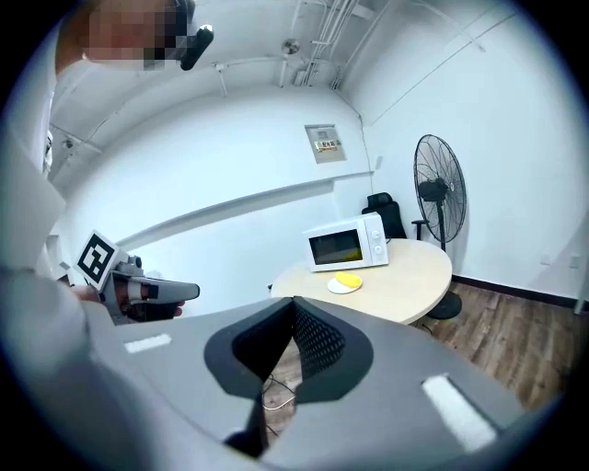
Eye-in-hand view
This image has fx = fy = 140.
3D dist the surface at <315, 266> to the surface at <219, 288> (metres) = 1.37
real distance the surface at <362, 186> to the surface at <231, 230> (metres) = 1.80
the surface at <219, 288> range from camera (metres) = 1.52
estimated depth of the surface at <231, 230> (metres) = 1.55
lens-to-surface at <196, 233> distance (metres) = 1.47
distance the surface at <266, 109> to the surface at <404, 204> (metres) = 2.14
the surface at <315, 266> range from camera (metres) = 0.80
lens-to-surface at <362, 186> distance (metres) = 1.75
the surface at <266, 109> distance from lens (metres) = 1.45
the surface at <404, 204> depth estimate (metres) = 1.47
